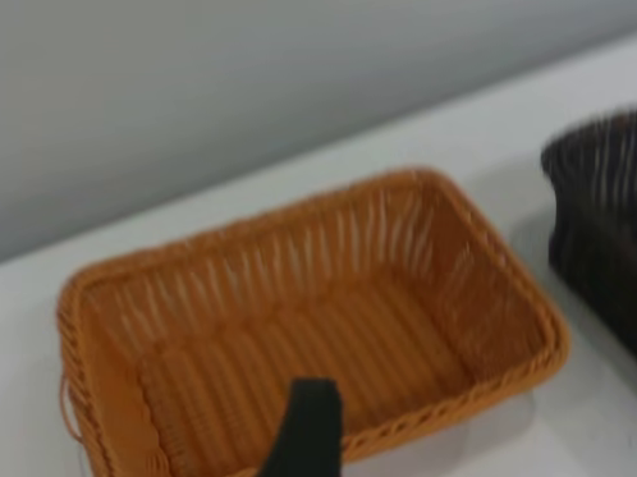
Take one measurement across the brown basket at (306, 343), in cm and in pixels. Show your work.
Actual size: about 32.5 cm
Edge pixels: (64, 423), (514, 255)
Size in the image = sqrt((514 - 64)^2 + (423 - 255)^2) = 480 px
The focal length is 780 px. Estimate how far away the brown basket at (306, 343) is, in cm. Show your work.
Distance = focal length * actual size / size in the image = 780 * 32.5 / 480 = 52.8 cm
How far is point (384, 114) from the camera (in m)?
0.830
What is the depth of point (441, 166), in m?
0.699
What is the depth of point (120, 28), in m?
0.631
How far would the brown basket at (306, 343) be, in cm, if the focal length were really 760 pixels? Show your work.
Distance = focal length * actual size / size in the image = 760 * 32.5 / 480 = 51.5 cm
